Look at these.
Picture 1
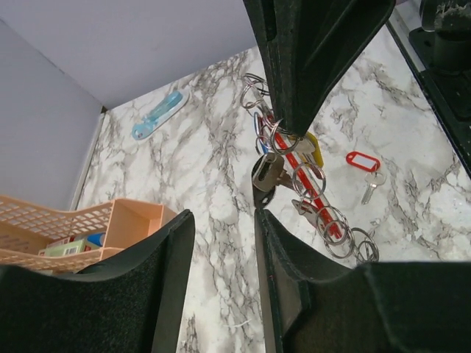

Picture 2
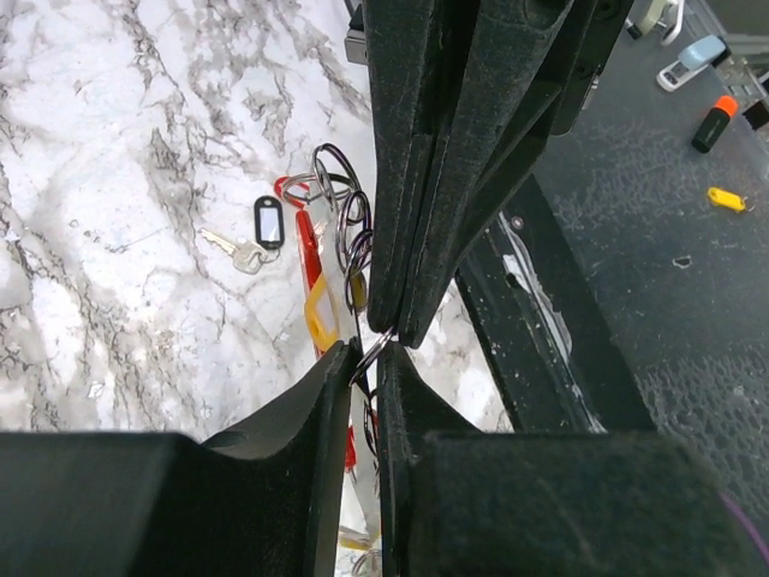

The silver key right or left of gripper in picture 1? right
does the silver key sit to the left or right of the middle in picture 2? left
